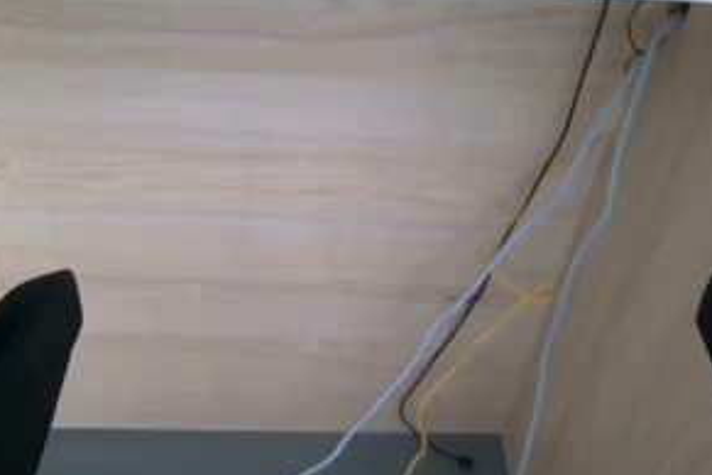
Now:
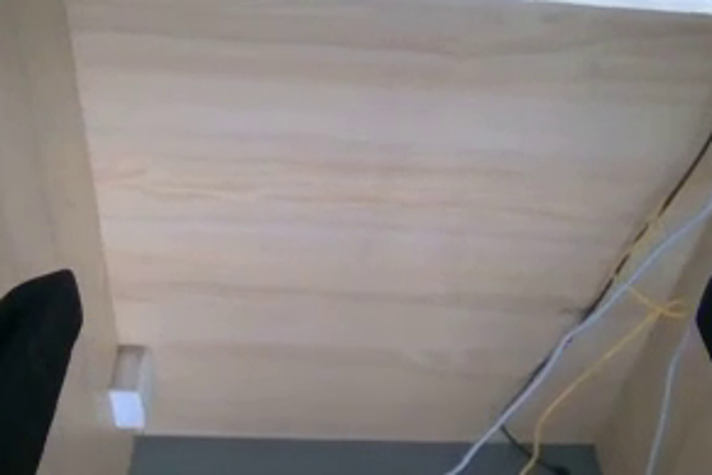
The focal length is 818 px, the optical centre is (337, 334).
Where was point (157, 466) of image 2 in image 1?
[58, 456]
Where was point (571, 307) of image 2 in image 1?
[456, 294]
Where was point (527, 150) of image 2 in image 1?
[388, 136]
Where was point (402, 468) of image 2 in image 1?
[292, 458]
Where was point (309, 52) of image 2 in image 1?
[153, 39]
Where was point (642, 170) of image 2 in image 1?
[507, 155]
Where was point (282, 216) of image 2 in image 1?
[152, 204]
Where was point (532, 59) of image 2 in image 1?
[378, 44]
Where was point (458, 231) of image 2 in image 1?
[331, 218]
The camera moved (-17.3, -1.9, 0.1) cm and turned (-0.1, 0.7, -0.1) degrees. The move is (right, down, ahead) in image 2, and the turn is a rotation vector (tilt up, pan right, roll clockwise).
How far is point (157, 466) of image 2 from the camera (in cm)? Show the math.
Match in image 1: (58, 456)
Lens distortion: small
With the camera's turn undone = (58, 456) rotated by (0.1, -0.7, 0.1) degrees = (47, 455)
Shift in x = 47 - 157 = -110 px
Pixels from centre = 47 - 337 = -290 px
Depth = (focal length * move right - pixels from centre * move ahead) / shift = (818 * (-17.3) - (-290) * 0.1) / (-110) = (-14151.4 - (-29)) / (-110) = -14122.4 / (-110) = 128.4 cm
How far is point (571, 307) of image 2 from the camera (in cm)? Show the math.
Match in image 1: (456, 294)
Lens distortion: small
With the camera's turn undone = (456, 294) rotated by (0.1, -0.7, 0.1) degrees = (446, 293)
Shift in x = 446 - 571 = -125 px
Pixels from centre = 446 - 337 = 109 px
Depth = (focal length * move right - pixels from centre * move ahead) / shift = (818 * (-17.3) - 109 * 0.1) / (-125) = (-14151.4 - 10.9) / (-125) = -14162.3 / (-125) = 113.3 cm
